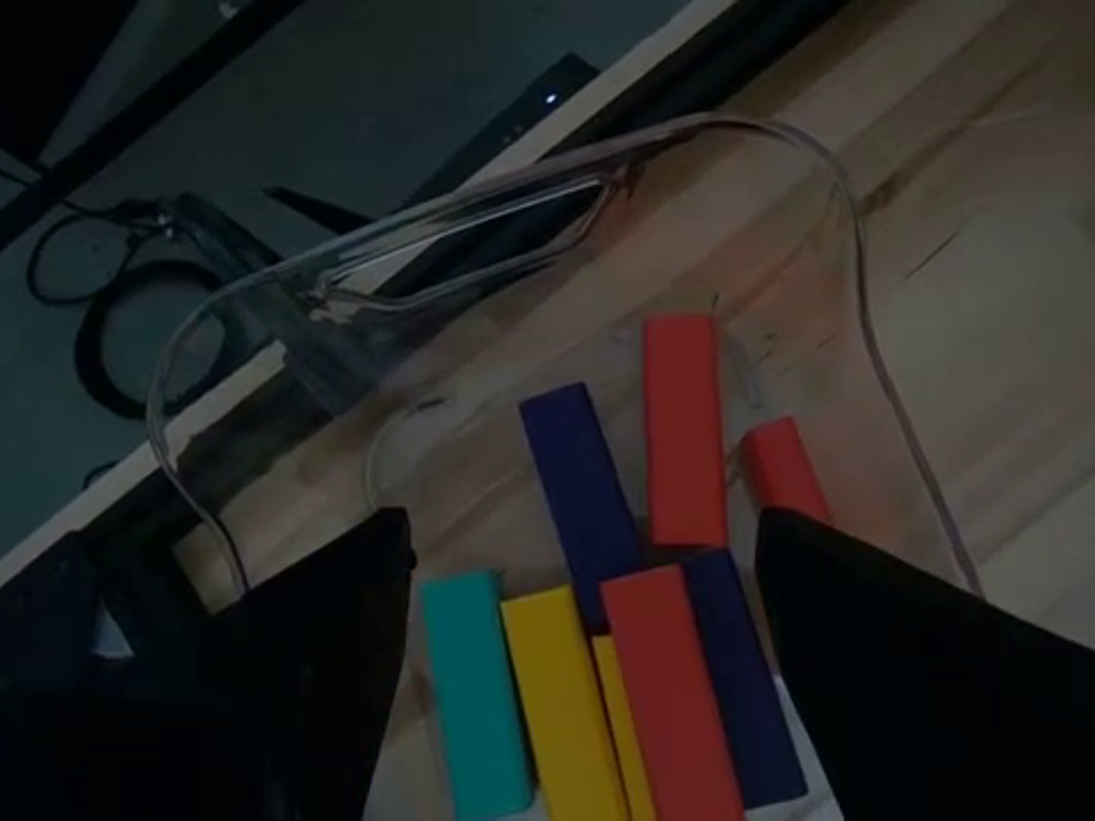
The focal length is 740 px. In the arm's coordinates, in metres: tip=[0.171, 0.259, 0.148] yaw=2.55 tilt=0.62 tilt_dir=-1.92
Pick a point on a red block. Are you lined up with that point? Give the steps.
Red block: pixel (649, 607)
Where the gripper would land, going straight down: (632, 576)
Error right in the picture ≈ 0.005 m
Error up in the picture ≈ -0.009 m
Picture right, in the arm's axes = (cos(yaw), sin(yaw)) = (cos(2.55), sin(2.55)) = (-0.830, 0.558)
Picture up, in the arm's axes = (-sin(yaw), cos(yaw)) = (-0.558, -0.830)
Move = error right · picture right + error up · picture up = 0.005 · (-0.830, 0.558) + (-0.009) · (-0.558, -0.830) = (0.001, 0.010) m
Goal = tip + move = (0.171, 0.259) + (0.001, 0.010) = (0.172, 0.269) m
Distance to move = √(0.001² + 0.010²) = 0.010 m
Lined up (within 0.02 m)? 0.010 < 0.02, so yes
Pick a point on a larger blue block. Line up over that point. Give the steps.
Larger blue block: pixel (594, 516)
Where the gripper would land, going straight down: (632, 576)
Error right in the picture ≈ -0.012 m
Error up in the picture ≈ 0.020 m
Picture right, in the arm's axes = (cos(yaw), sin(yaw)) = (cos(2.55), sin(2.55)) = (-0.830, 0.558)
Picture up, in the arm's axes = (-sin(yaw), cos(yaw)) = (-0.558, -0.830)
Move = error right · picture right + error up · picture up = -0.012 · (-0.830, 0.558) + 0.020 · (-0.558, -0.830) = (-0.001, -0.023) m
Goal = tip + move = (0.171, 0.259) + (-0.001, -0.023) = (0.170, 0.236) m
Distance to move = √((-0.001)² + (-0.023)²) = 0.023 m
Lined up before the move (within 0.02 m)? 0.023 ≥ 0.02, so no
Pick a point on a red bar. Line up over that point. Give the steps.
Red bar: pixel (678, 338)
Where the gripper would land, going straight down: (632, 576)
Error right in the picture ≈ 0.018 m
Error up in the picture ≈ 0.077 m
Picture right, in the arm's axes = (cos(yaw), sin(yaw)) = (cos(2.55), sin(2.55)) = (-0.830, 0.558)
Picture up, in the arm's axes = (-sin(yaw), cos(yaw)) = (-0.558, -0.830)
Move = error right · picture right + error up · picture up = 0.018 · (-0.830, 0.558) + 0.077 · (-0.558, -0.830) = (-0.058, -0.054) m
Goal = tip + move = (0.171, 0.259) + (-0.058, -0.054) = (0.113, 0.205) m
Distance to move = √((-0.058)² + (-0.054)²) = 0.079 m
Lined up before the move (within 0.02 m)? 0.079 ≥ 0.02, so no
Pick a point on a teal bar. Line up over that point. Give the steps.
Teal bar: pixel (491, 785)
Where the gripper would land, going straight down: (632, 576)
Error right in the picture ≈ -0.046 m
Error up in the picture ≈ -0.062 m
Picture right, in the arm's axes = (cos(yaw), sin(yaw)) = (cos(2.55), sin(2.55)) = (-0.830, 0.558)
Picture up, in the arm's axes = (-sin(yaw), cos(yaw)) = (-0.558, -0.830)
Move = error right · picture right + error up · picture up = -0.046 · (-0.830, 0.558) + (-0.062) · (-0.558, -0.830) = (0.073, 0.026) m
Goal = tip + move = (0.171, 0.259) + (0.073, 0.026) = (0.244, 0.285) m
Distance to move = √(0.073² + 0.026²) = 0.077 m
Lined up before the move (within 0.02 m)? 0.077 ≥ 0.02, so no
